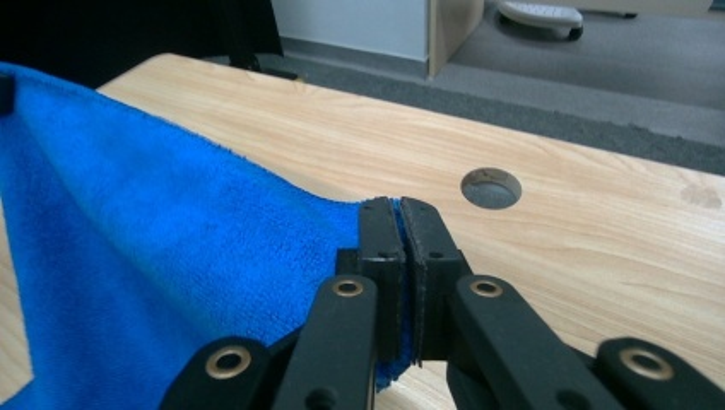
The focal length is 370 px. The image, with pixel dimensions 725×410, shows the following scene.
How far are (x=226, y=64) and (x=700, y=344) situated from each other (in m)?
1.841

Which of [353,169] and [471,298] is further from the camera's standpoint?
[353,169]

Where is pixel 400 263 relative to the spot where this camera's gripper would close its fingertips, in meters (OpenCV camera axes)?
(-0.001, 0.006, -0.034)

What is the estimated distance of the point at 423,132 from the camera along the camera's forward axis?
37.7cm

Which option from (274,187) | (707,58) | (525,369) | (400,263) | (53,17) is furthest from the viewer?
(707,58)

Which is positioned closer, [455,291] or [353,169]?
[455,291]

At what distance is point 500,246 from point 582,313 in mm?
67

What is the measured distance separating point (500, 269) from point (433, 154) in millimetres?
132

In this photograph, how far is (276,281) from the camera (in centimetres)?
12.7

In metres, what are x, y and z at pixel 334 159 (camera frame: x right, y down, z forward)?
(-0.027, -0.044, 0.365)

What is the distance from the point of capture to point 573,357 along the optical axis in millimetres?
54

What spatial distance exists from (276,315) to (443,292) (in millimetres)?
61

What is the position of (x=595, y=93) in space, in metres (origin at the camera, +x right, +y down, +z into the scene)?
(0.847, -0.404, 1.335)

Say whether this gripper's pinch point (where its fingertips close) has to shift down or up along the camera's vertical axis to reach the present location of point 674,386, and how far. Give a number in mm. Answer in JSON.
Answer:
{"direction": "down", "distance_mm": 19}

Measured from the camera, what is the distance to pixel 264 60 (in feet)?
6.038

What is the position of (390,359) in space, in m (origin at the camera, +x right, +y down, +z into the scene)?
(0.006, 0.034, 0.081)

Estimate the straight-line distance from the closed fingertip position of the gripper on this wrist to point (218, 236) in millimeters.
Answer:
78

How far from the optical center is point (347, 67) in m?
1.686

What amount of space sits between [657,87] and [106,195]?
168.7 cm

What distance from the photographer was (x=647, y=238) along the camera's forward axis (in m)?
0.267

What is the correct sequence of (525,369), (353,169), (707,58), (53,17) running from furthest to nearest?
(707,58) > (53,17) > (353,169) > (525,369)

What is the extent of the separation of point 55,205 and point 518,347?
220 mm

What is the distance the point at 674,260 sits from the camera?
0.253 metres

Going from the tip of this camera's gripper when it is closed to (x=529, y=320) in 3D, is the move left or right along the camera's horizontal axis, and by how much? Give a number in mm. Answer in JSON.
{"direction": "right", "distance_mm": 19}

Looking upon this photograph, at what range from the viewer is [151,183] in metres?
0.172

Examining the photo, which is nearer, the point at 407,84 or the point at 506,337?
the point at 506,337

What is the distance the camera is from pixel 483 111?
1337mm
